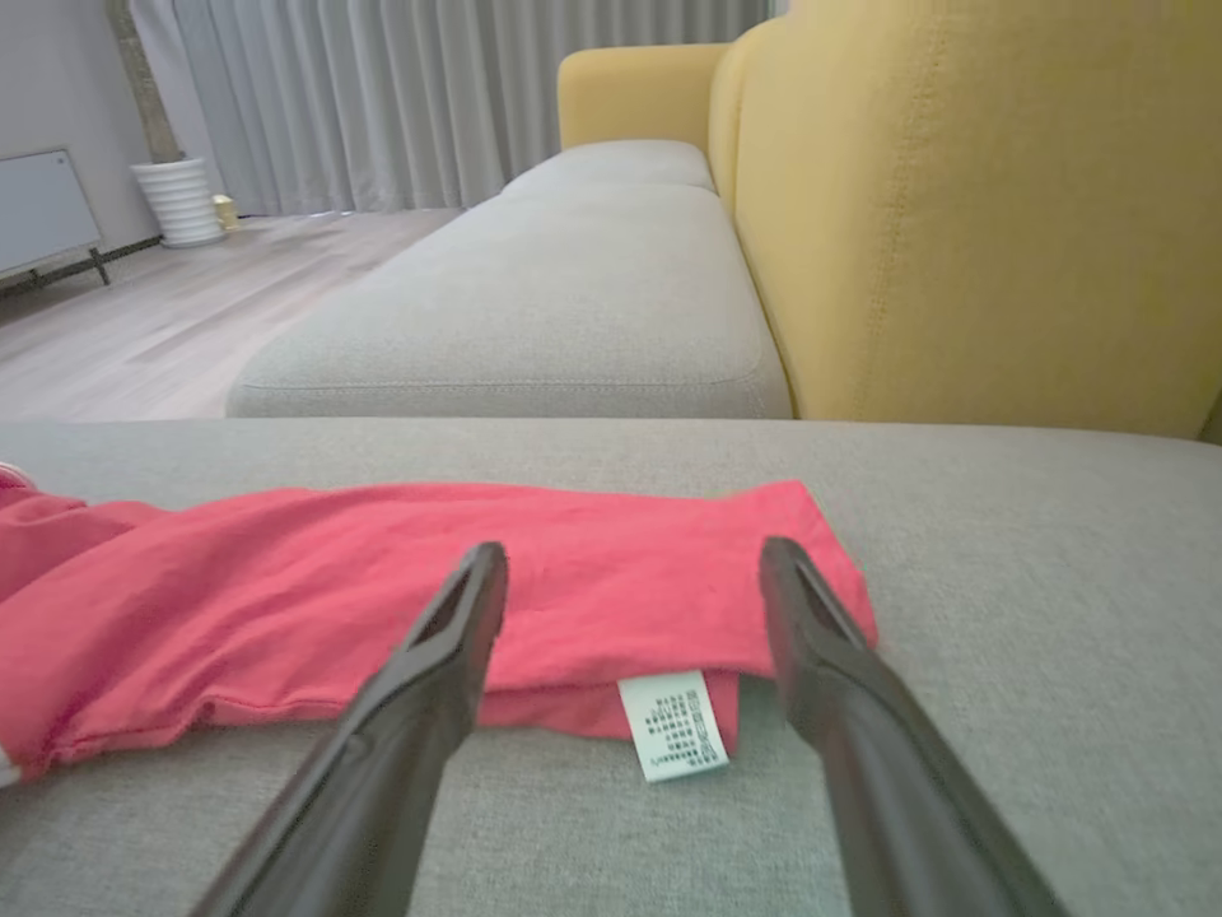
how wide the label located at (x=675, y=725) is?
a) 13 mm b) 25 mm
b)

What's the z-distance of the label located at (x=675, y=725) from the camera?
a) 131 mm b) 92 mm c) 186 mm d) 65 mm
c)

